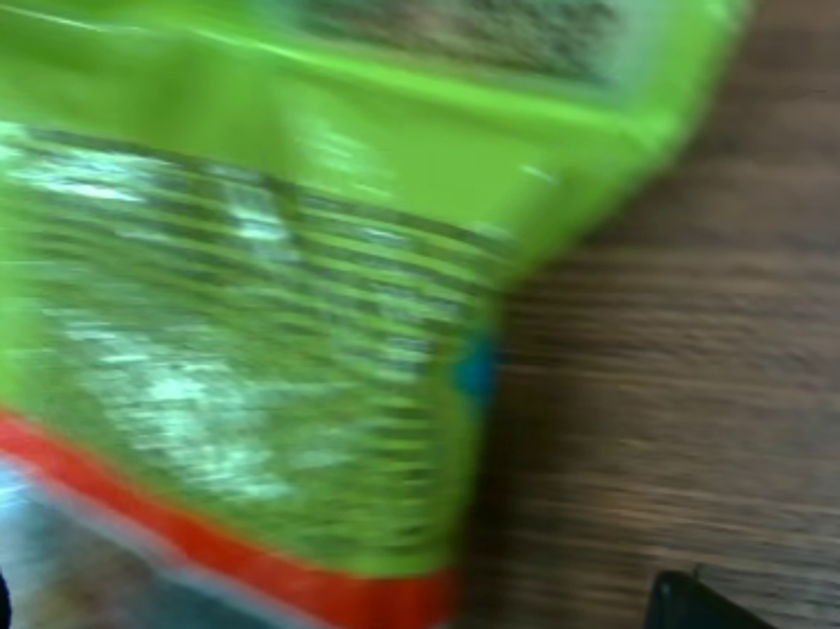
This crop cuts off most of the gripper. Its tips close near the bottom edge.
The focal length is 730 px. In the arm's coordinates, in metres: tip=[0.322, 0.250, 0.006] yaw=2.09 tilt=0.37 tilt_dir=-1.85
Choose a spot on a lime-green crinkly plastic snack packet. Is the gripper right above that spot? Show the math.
Lime-green crinkly plastic snack packet: at (122, 192)
Going straight down, the gripper lands at: (322, 604)
Gap right in the picture ≈ -0.024 m
Gap up in the picture ≈ 0.052 m
Picture right, in the arm's axes = (cos(yaw), sin(yaw)) = (cos(2.09), sin(2.09)) = (-0.496, 0.868)
Picture up, in the arm's axes = (-sin(yaw), cos(yaw)) = (-0.868, -0.496)
Move = gap right * picture right + gap up * picture up = -0.024 * (-0.496, 0.868) + 0.052 * (-0.868, -0.496) = (-0.033, -0.047) m
Goal = tip + move = (0.322, 0.250) + (-0.033, -0.047) = (0.289, 0.203) m
Distance to move = sqrt((-0.033)^2 + (-0.047)^2) = 0.057 m
Lined up (within 0.02 m)? 0.057 >= 0.02, so no
